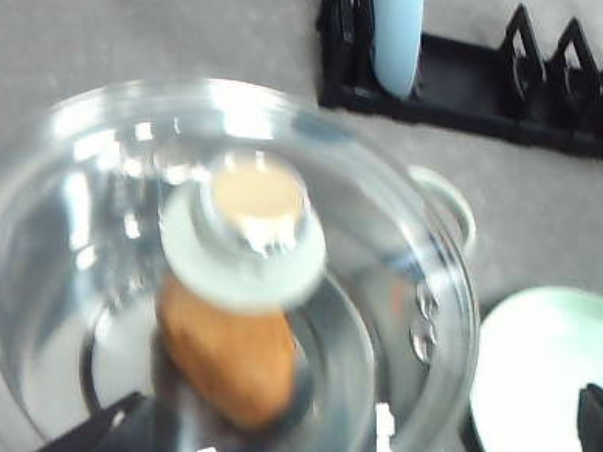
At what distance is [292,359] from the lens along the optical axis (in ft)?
1.192

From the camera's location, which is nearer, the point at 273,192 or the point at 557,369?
the point at 273,192

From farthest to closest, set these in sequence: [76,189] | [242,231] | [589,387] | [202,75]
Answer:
[202,75], [76,189], [242,231], [589,387]

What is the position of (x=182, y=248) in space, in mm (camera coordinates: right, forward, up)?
(-49, 298, -9)

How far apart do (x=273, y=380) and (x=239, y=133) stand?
0.468ft

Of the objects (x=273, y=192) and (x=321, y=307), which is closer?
(x=273, y=192)

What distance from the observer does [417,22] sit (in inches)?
20.98

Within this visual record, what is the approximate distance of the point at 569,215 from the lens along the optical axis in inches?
24.56

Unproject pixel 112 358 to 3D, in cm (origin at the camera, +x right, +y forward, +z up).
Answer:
(-10.4, 40.3, -7.4)

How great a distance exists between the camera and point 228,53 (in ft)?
2.115

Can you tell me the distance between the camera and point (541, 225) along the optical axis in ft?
1.996

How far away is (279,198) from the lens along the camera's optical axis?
295 mm

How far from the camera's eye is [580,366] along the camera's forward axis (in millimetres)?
523

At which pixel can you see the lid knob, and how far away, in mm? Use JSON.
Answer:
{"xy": [241, 237], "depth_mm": 283}

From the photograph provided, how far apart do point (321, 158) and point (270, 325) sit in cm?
10.8

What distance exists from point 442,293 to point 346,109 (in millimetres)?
308

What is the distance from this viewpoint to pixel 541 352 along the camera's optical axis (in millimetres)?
523

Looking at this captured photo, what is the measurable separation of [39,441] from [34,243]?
0.110 m
